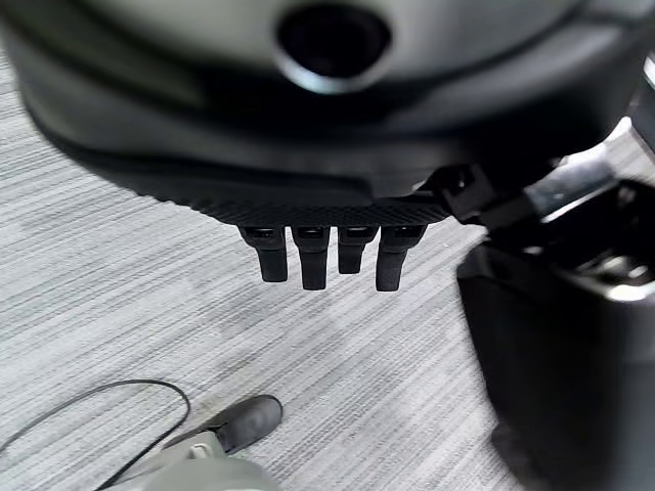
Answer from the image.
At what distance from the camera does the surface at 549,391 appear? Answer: Around 77 millimetres
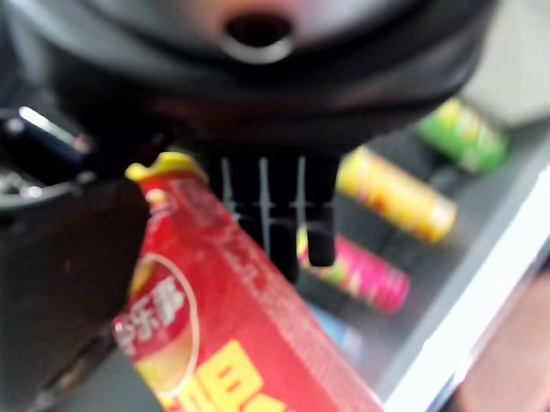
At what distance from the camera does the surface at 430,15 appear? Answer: Around 42 millimetres
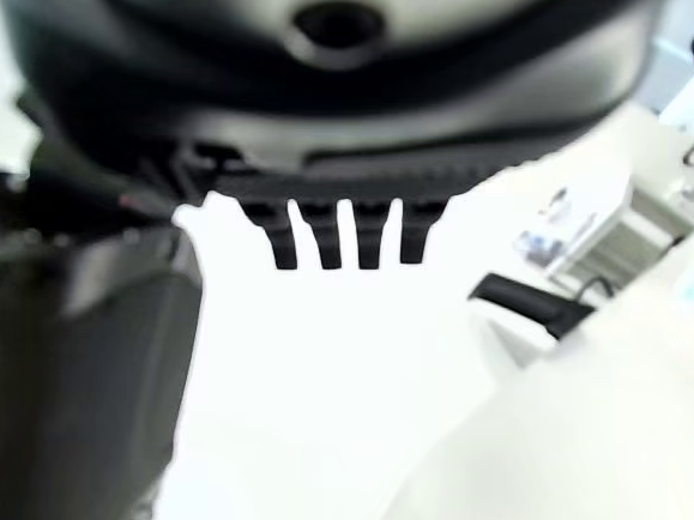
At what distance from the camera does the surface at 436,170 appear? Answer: Around 64 millimetres
